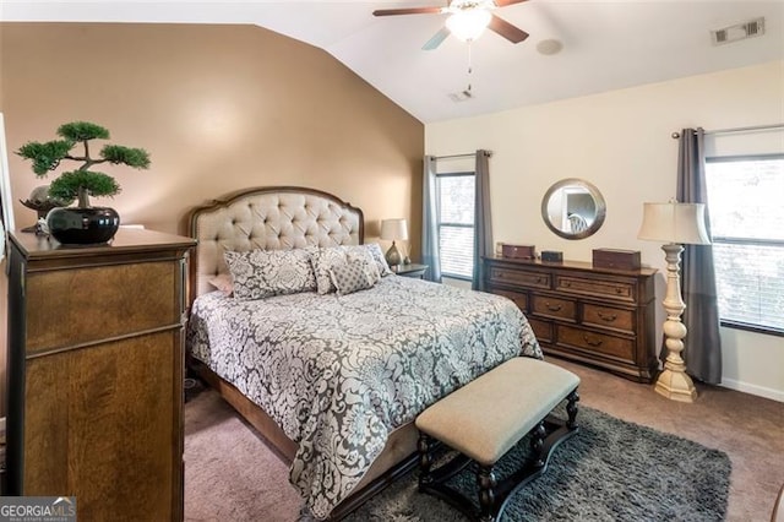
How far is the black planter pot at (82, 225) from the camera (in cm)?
122.9
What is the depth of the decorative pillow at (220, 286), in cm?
318.6
